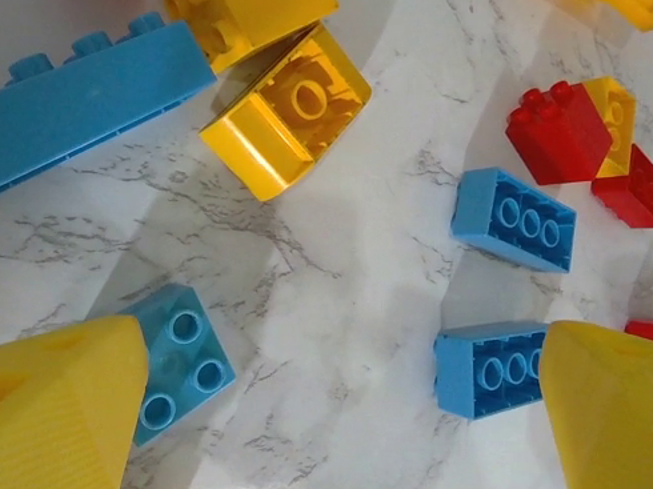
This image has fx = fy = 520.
Which direction, right or left, would a robot push the square blue brick at (180, 359) to get it to the long blue brick at (73, 105)?
(A) left
(B) right
A
Which is it in the photo: is the long blue brick at (73, 105) up or down from the square blue brick at (180, 359)?
(A) up
(B) down
A
Say the robot moves its gripper 0.03 m forward in the direction it's pointing. Would the fingertips end up past where they'd be level with the long blue brick at (73, 105)?
(A) Yes
(B) No
B
